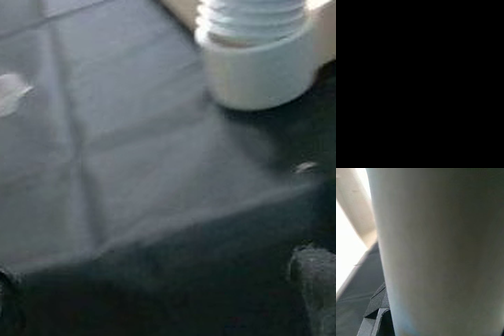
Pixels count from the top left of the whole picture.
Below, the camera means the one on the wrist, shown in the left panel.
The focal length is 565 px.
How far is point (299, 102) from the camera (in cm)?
28.8
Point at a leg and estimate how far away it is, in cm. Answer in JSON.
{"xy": [261, 15], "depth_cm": 25.4}
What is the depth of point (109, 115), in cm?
33.2
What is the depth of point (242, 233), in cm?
24.8
